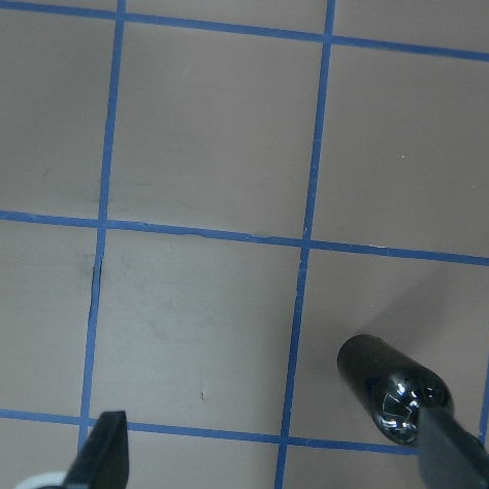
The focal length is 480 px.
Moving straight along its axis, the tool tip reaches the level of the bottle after 0.251 m.
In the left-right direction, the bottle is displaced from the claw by 0.126 m to the right.
